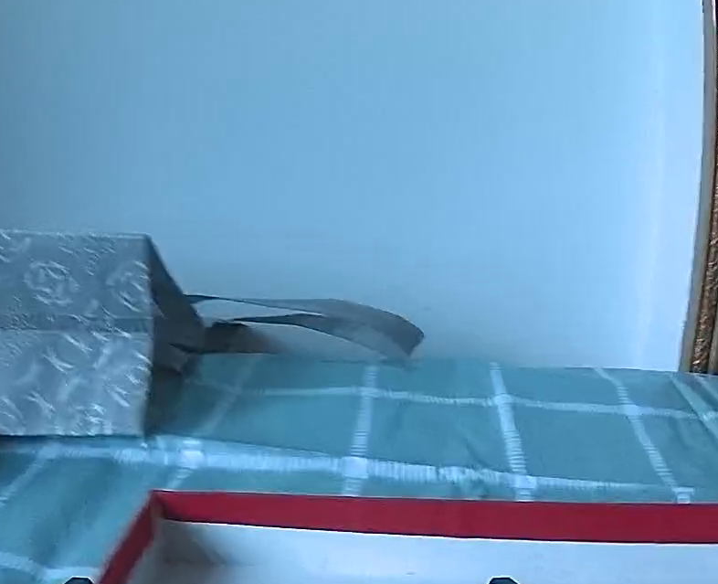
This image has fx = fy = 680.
Operator: What's the depth to point (451, 341)?
Robot: The z-distance from the camera to point (451, 341) is 0.672m.
Operator: Report the depth value at point (90, 89).
Robot: From the lens, point (90, 89) is about 0.633m away.
Operator: Give me the direct distance from point (538, 420) to point (501, 323).
Robot: Point (538, 420) and point (501, 323) are 0.256m apart.
Operator: By what amount is point (531, 293) deeper than point (52, 488)?
Robot: Compared with point (52, 488), point (531, 293) is farther from the lens by 0.335m.
Operator: Give the depth of point (538, 420) relative to the camera.
Robot: Point (538, 420) has a depth from the camera of 0.415m.
Operator: How far does point (592, 406) lie from the point of view of this shot?
Robot: Point (592, 406) lies at roughly 0.438m from the camera.
